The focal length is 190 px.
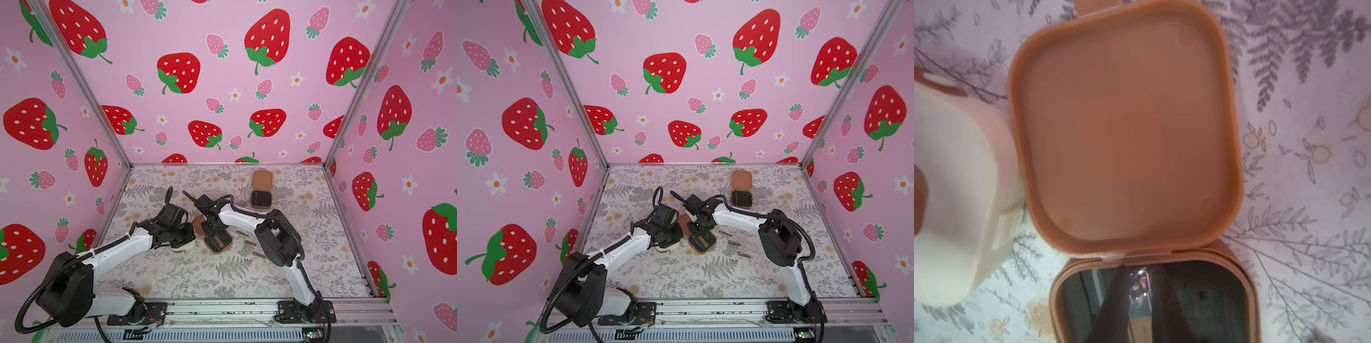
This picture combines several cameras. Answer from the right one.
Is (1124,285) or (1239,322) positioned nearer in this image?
(1124,285)

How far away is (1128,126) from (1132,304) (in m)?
0.091

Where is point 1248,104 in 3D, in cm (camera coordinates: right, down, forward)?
(5.2, -3.1, 9.5)

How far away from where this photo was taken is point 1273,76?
0.092m

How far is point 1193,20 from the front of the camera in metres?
0.088

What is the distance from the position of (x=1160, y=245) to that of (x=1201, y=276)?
0.027 m

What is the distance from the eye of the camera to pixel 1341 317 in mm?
113

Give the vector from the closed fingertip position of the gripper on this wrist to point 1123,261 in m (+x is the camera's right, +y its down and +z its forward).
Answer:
(-0.009, -0.005, 0.008)

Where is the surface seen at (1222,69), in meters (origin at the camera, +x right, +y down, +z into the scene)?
(0.038, -0.044, 0.090)

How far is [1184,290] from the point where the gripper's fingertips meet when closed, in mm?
29

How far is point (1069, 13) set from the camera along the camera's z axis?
3.74 inches

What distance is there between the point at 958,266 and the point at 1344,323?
0.215 meters

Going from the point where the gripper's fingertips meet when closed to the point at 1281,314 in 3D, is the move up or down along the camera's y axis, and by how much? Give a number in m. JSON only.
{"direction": "down", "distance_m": 0.030}

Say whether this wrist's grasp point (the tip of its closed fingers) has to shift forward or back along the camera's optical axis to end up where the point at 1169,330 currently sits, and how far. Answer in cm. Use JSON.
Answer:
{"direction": "back", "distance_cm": 3.6}

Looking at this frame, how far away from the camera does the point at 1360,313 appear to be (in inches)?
4.41

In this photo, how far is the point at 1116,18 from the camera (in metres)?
0.090

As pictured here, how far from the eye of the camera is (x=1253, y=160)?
100 millimetres

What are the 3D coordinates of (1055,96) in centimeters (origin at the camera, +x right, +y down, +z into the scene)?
(-4.5, -3.6, 9.8)

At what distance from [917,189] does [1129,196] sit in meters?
0.103

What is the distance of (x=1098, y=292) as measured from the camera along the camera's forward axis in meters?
0.111

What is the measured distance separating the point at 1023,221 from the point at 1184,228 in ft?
0.327

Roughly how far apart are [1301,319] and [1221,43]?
5.91 inches

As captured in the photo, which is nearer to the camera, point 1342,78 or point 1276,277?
point 1342,78

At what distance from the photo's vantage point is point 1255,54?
9.1 centimetres

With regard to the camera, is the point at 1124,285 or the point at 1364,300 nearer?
the point at 1124,285
